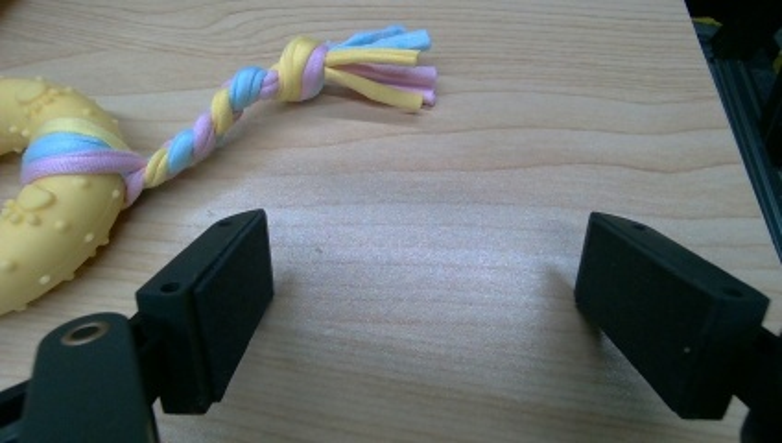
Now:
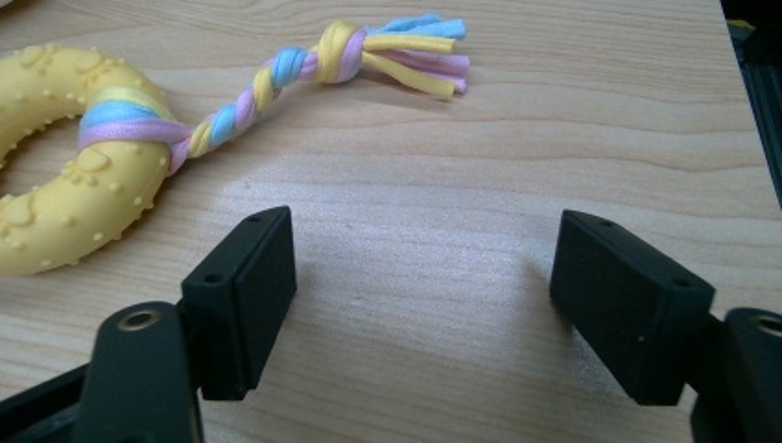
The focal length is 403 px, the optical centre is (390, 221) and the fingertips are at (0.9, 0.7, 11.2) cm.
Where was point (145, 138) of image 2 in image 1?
[94, 170]
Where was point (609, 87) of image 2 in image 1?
[580, 91]
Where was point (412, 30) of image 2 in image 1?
[375, 43]
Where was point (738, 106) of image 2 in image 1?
[710, 103]
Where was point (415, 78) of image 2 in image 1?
[382, 92]
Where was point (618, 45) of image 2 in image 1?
[587, 48]
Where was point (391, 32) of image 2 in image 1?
[354, 46]
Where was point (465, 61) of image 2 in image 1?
[432, 72]
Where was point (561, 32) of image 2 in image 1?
[529, 38]
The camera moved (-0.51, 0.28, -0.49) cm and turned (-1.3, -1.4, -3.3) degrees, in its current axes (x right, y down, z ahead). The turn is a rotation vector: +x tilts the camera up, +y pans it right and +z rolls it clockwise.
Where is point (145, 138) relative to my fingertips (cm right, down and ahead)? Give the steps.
Match in image 1: (94, 170)
Lens distortion: small
Without the rotation = (94, 170) rotated by (1.3, 1.4, 3.3) degrees = (111, 145)
Disparity in x = 111 - 145 = -34 px
Pixels from centre = 111 - 390 = -279 px
Depth = (focal length × move right - pixels from centre × move ahead) / disparity = (403 × (-0.51) - (-279) × (-0.49)) / (-34) = (-205.53 - 136.71) / (-34) = -342.24 / (-34) = 10.1 cm
Right of the camera = (x - centre x) × depth / focal length = (145 - 390) × 10.1 / 403 = -6.1 cm
Down from the camera = (y - centre y) × depth / focal length = (138 - 221) × 10.1 / 403 = -2.1 cm
From the fingertips = (right, down, depth) - fingertips = (-6.1, -2.1, 10.1) - (0.9, 0.7, 11.2) = (-7.0, -2.8, -1.1) cm
Between the fingers? no
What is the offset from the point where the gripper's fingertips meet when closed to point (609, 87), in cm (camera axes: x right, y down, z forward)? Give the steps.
Match in image 1: (580, 91)
Lens distortion: small
Without the rotation = (580, 91) rotated by (1.3, 1.4, 3.3) degrees = (601, 91)
Disparity in x = 601 - 609 = -8 px, too small to triangulate
Depth ≈ 13.5 cm
Right of the camera = (x - centre x) × depth / focal length = (609 - 390) × 13.5 / 403 = 7.3 cm
Down from the camera = (y - centre y) × depth / focal length = (87 - 221) × 13.5 / 403 = -4.5 cm
From the fingertips = (right, down, depth) - fingertips = (7.3, -4.5, 13.5) - (0.9, 0.7, 11.2) = (6.4, -5.2, 2.3) cm
Between the fingers? no
